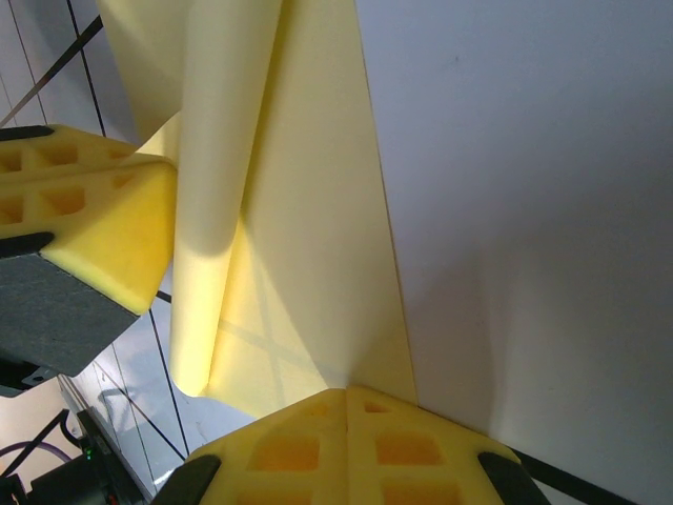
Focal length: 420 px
From where the picture was taken, pixel (378, 190) is about 72 mm away.
Looking through the camera, pixel (19, 93) is about 264 mm away.
The distance from the camera to pixel (81, 452) minus the distance to pixel (54, 355) comes out to 355 mm.
The camera is separated from pixel (299, 124) by 81 mm.
Of pixel (481, 78) and pixel (37, 253), the camera is closer to pixel (481, 78).
